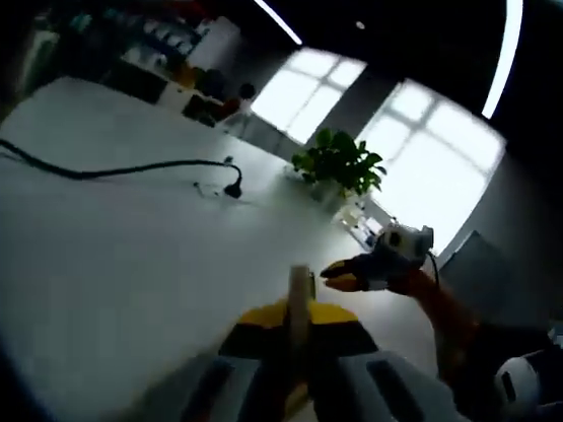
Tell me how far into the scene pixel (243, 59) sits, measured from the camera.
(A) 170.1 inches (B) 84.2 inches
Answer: A
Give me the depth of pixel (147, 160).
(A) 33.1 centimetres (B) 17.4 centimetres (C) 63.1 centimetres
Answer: A
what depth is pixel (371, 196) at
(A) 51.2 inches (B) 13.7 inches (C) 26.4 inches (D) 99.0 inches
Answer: D
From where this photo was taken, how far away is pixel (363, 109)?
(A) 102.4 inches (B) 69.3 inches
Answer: A
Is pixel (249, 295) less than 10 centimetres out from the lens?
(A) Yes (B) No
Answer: B
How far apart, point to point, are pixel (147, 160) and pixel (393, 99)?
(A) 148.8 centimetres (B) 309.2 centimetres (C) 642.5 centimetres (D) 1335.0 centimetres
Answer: B
